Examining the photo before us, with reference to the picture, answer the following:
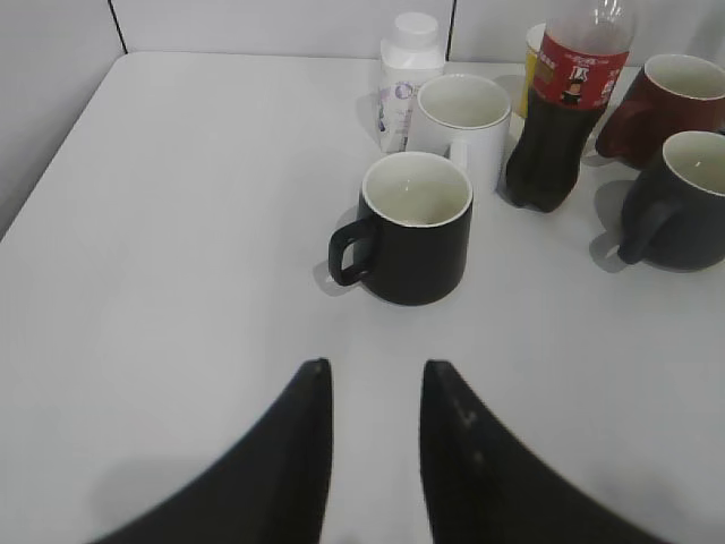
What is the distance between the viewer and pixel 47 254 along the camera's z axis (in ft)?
1.49

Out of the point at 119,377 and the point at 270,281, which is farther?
the point at 270,281

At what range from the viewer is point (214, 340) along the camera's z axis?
1.320 feet

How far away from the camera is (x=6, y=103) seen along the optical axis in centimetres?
49.7

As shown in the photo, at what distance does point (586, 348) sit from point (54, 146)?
0.53m

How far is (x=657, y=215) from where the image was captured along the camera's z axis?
1.347 feet

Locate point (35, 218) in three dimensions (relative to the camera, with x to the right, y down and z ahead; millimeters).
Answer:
(-280, -29, 481)

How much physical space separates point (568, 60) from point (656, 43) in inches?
13.84

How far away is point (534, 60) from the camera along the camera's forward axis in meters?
0.55

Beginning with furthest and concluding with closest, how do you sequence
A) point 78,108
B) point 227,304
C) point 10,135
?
point 78,108
point 10,135
point 227,304

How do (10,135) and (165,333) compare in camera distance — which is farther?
(10,135)

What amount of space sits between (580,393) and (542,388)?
2.5 centimetres

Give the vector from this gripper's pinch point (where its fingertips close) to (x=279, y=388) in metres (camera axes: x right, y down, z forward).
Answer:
(-0.059, 0.056, 0.258)

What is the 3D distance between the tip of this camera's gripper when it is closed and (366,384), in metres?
0.27

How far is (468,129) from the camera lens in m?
0.45

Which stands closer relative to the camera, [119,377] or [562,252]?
[119,377]

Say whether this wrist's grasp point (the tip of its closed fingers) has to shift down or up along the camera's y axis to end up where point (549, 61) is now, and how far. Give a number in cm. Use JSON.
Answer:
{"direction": "up", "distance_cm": 17.5}

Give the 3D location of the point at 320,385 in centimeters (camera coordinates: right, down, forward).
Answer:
(-0.8, 2.5, 10.3)

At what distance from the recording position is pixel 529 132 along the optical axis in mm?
459

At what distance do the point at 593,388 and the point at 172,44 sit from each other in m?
0.59

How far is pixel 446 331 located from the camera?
0.41m

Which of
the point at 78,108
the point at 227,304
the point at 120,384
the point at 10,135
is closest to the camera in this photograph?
the point at 120,384

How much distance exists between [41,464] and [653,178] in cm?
46.3

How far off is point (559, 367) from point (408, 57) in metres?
0.29

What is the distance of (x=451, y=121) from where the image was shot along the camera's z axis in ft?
1.70

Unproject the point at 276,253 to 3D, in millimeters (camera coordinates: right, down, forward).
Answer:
(-71, 1, 461)

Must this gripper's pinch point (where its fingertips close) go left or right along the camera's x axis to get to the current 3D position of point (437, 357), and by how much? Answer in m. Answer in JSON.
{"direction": "right", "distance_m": 0.051}
